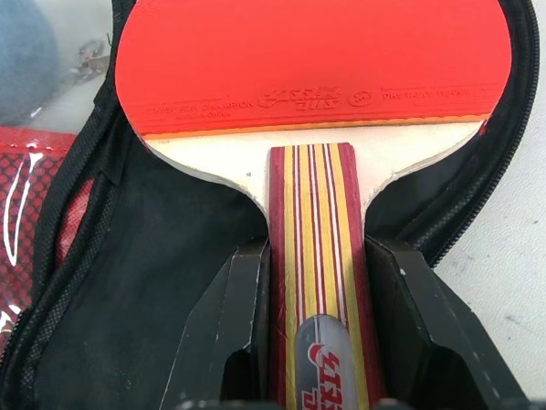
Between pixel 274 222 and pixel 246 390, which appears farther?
pixel 274 222

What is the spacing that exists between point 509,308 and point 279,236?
0.292ft

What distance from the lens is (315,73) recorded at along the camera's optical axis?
11.8 cm

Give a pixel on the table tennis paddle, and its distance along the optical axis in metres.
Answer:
(313, 90), 0.116 metres

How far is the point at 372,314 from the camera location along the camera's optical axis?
8.0 centimetres

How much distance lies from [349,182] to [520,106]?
8.5cm

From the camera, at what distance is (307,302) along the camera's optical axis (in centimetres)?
7.8

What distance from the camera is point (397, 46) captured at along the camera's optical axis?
11.7 cm

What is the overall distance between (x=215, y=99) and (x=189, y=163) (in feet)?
0.080

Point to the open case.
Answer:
(149, 292)

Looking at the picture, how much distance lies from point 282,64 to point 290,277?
7.4cm

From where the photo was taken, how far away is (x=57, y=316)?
0.427ft

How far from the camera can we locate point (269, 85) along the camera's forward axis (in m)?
0.118

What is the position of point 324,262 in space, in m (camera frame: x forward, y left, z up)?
(0.082, -0.012, -0.013)

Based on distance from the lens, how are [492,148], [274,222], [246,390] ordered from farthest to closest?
[492,148] > [274,222] > [246,390]

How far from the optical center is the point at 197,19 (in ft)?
0.413

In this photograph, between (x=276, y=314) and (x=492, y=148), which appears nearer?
(x=276, y=314)

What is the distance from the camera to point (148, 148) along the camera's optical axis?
118 mm

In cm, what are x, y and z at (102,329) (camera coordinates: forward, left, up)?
(12.7, 6.1, -4.5)
